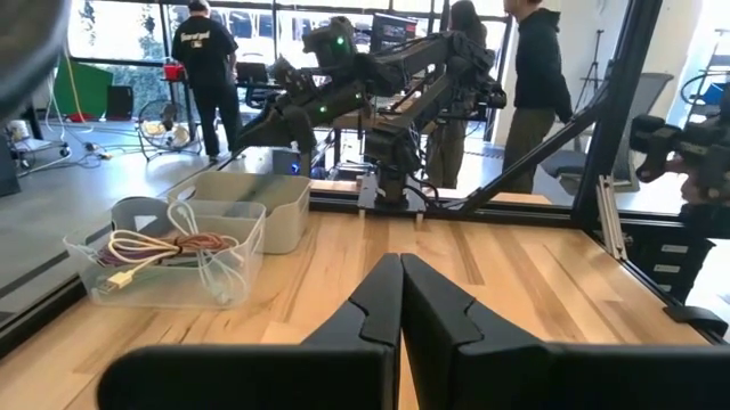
### What distance separates pixel (51,208) from the camera in m?
2.54 m.

### What's the z-distance of pixel (122,214) from the camera in m?
0.55 m.

### How far is pixel (159,42) from me, looking through this camera in m?
4.19 m.

